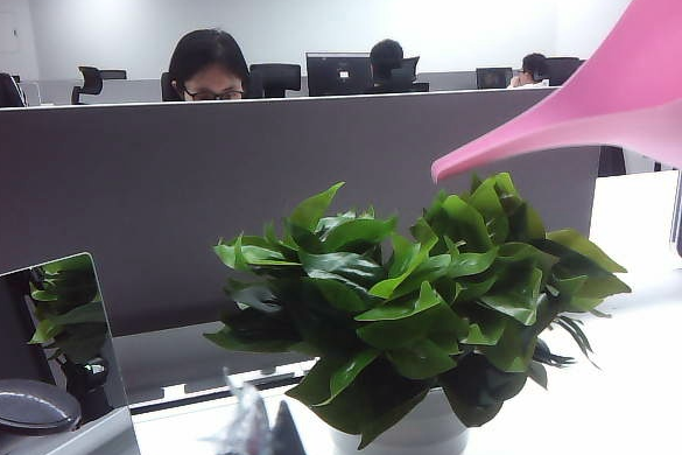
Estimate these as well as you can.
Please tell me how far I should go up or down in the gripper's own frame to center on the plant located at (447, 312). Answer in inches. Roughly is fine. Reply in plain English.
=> The up/down move of the end effector in its own frame that lines it up with the plant located at (447, 312) is 5 in down.
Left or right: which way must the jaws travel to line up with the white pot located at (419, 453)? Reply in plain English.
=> To center on the white pot located at (419, 453), the arm must translate right.
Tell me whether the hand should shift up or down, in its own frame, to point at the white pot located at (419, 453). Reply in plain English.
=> In the gripper frame, the vertical direction toward the white pot located at (419, 453) is down.
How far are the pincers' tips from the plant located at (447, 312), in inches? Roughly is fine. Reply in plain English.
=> The straight-line distance between the gripper tips and the plant located at (447, 312) is 9 in.
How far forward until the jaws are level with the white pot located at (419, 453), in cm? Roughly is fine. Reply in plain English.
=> Along the tool axis, the white pot located at (419, 453) sits beyond the tool tip by 23 cm.
